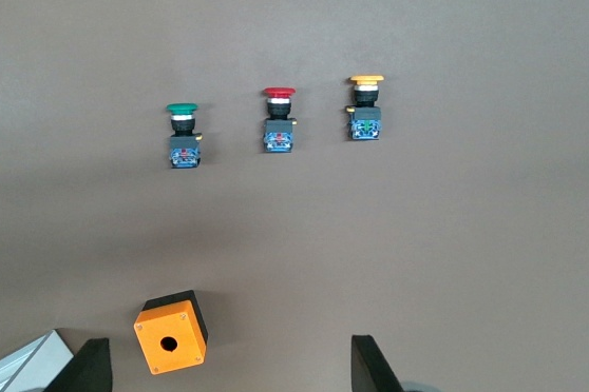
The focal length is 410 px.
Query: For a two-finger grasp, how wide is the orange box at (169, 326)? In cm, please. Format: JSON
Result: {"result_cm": 8.7}
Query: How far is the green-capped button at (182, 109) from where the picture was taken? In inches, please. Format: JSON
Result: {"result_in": 19.2}
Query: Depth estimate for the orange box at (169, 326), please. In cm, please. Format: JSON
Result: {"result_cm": 51.7}
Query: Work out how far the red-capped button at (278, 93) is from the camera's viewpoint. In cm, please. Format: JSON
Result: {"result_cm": 48.8}
